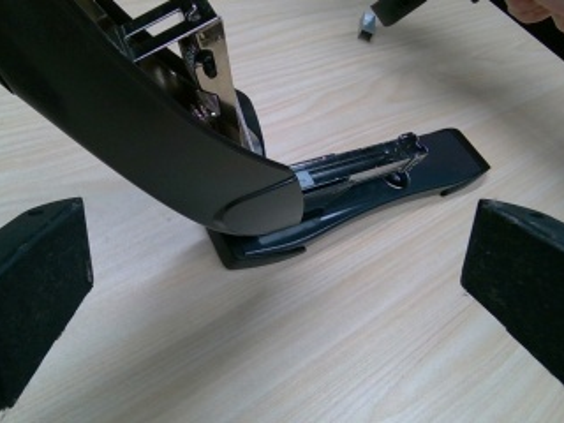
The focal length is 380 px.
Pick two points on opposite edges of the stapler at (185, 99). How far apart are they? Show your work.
True size ≈ 5.0 cm
Endpoints: (140, 188), (223, 28)
Size in pixels = √((223 − 140)² + (188 − 28)²) = 180 px
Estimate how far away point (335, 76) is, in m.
0.337
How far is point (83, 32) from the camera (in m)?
0.067
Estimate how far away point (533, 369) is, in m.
0.231
